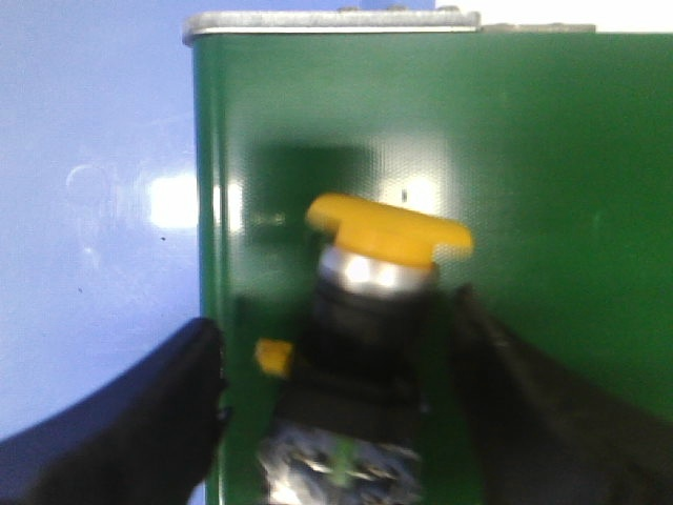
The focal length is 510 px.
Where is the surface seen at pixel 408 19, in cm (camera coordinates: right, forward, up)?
(1.9, 13.6, 5.5)

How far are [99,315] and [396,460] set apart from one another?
0.150 metres

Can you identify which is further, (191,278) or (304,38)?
(191,278)

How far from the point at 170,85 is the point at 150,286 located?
79mm

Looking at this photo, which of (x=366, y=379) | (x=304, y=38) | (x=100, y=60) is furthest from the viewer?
(x=100, y=60)

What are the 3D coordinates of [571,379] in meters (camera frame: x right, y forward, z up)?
(0.039, 0.086, -0.025)

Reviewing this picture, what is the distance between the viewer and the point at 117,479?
0.253ft

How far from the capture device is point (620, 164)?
0.140m

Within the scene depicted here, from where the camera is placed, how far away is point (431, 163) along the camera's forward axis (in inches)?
5.50

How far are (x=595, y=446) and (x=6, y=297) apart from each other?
0.215m

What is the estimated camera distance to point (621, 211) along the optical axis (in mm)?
141

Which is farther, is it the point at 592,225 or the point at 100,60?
the point at 100,60

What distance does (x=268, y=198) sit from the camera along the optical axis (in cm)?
14.0

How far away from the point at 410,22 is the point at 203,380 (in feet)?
0.332

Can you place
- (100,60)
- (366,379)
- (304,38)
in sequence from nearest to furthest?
1. (366,379)
2. (304,38)
3. (100,60)

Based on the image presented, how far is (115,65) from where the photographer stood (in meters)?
0.201

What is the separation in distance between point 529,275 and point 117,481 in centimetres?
11.1

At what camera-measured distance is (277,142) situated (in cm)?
13.9

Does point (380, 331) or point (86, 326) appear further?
point (86, 326)

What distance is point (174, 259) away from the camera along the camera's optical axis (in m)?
0.206

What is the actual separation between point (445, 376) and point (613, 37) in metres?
0.102

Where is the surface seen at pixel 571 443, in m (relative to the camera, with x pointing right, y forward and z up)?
(0.033, 0.073, -0.030)

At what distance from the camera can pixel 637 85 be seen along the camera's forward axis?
0.139 meters
